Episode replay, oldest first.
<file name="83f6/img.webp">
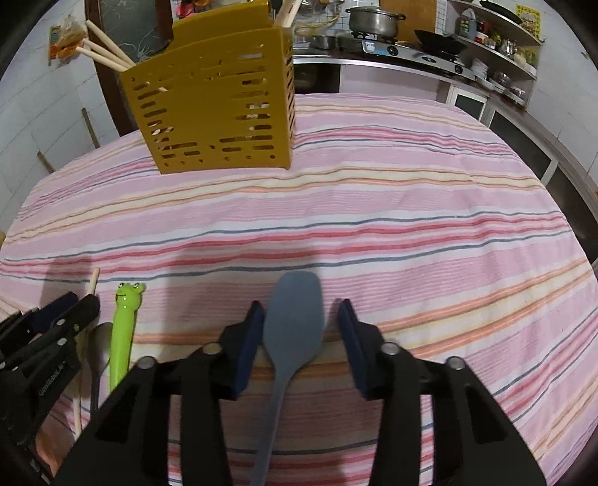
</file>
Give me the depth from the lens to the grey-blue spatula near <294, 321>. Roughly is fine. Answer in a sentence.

From the lens, the grey-blue spatula near <294, 321> is about 0.11 metres away.

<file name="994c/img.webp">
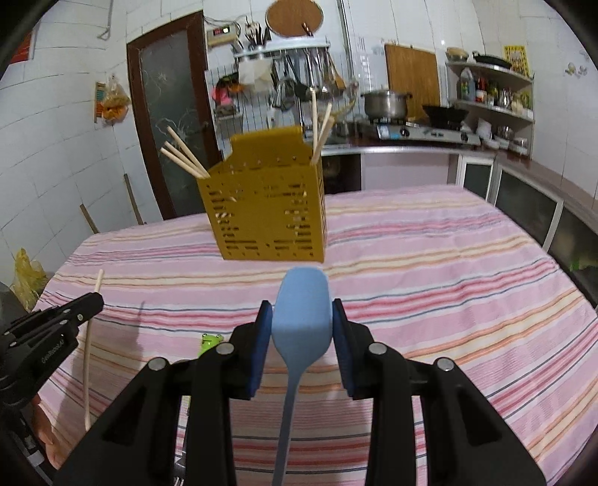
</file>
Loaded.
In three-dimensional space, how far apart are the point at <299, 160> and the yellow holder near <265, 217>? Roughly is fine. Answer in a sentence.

In the real scene, the point at <299, 160> and the yellow holder near <265, 217> are separated by 0.10 metres, point to point.

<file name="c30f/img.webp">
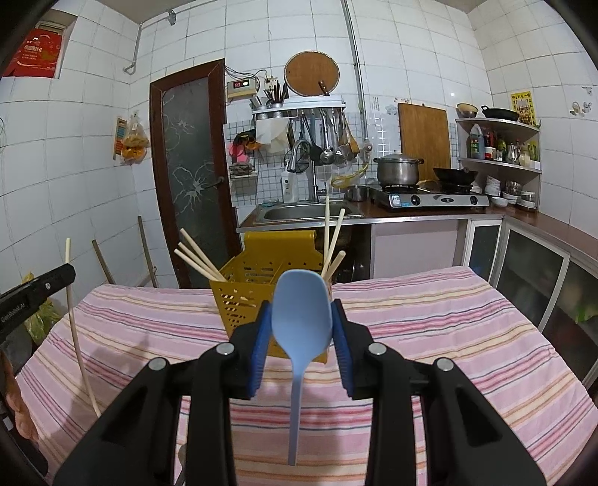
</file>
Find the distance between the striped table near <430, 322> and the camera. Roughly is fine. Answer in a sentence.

In camera coordinates, the striped table near <430, 322> has a depth of 0.33 metres.

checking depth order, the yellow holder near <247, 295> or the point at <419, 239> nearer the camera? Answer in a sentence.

Of the two, the yellow holder near <247, 295> and the point at <419, 239>, the one nearest the camera is the yellow holder near <247, 295>.

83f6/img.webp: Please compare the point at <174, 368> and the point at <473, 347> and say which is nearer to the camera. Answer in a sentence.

The point at <174, 368> and the point at <473, 347> differ in depth, and the closer of them is the point at <174, 368>.

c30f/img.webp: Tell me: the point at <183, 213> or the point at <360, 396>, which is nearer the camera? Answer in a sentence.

For the point at <183, 213> versus the point at <360, 396>, closer to the camera is the point at <360, 396>.

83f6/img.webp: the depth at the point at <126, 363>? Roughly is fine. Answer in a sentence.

Measured from the camera, the point at <126, 363> is 0.10 metres away.

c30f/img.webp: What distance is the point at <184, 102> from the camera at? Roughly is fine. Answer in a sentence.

The point at <184, 102> has a depth from the camera of 1.31 metres.

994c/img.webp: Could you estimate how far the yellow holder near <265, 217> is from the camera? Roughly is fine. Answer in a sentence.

The distance from the camera to the yellow holder near <265, 217> is 0.28 metres.

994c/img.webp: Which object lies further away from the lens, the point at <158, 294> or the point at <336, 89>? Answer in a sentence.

When the point at <158, 294> and the point at <336, 89> are compared by camera distance, the farther is the point at <336, 89>.

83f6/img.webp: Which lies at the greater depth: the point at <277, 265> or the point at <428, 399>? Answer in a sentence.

Depth comparison of the point at <277, 265> and the point at <428, 399>: the farther is the point at <277, 265>.

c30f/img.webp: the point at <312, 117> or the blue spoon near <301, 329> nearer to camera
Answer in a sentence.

Of the blue spoon near <301, 329> and the point at <312, 117>, the one nearer the lens is the blue spoon near <301, 329>.

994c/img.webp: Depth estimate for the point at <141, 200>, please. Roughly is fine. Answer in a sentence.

Looking through the camera, the point at <141, 200> is about 1.57 metres away.

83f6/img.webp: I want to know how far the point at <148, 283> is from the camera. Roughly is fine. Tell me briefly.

The depth of the point at <148, 283> is 0.13 metres.

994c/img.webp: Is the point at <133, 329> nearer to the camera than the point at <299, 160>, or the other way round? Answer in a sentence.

Looking at the point at <299, 160> and the point at <133, 329>, the camera sits closer to the point at <133, 329>.

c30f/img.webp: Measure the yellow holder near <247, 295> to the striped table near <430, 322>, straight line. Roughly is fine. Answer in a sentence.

Between the yellow holder near <247, 295> and the striped table near <430, 322>, the distance is 0.29 metres.

